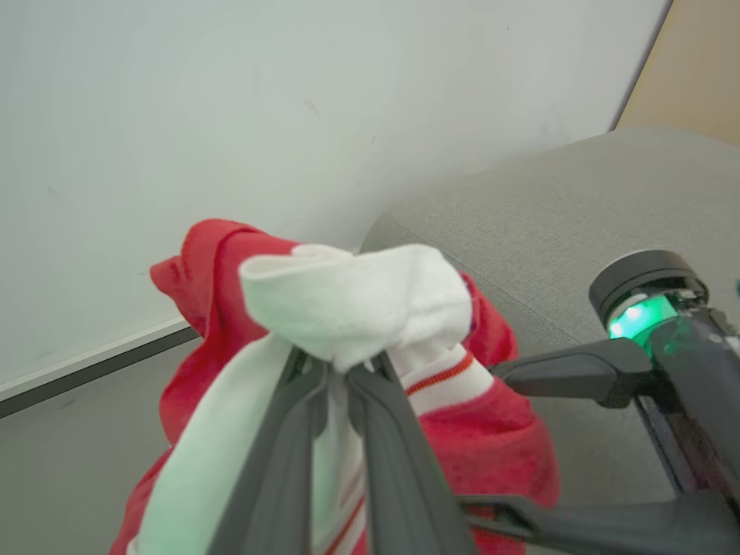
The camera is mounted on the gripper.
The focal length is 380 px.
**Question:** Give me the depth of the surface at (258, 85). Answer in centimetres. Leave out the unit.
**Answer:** 60.0

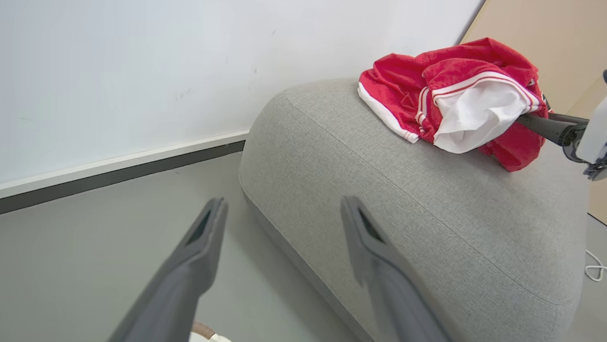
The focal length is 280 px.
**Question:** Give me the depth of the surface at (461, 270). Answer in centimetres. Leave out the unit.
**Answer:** 34.9

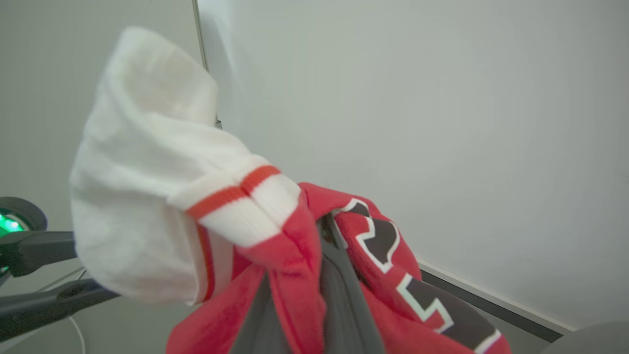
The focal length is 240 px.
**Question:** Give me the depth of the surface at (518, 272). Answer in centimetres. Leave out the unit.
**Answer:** 54.7

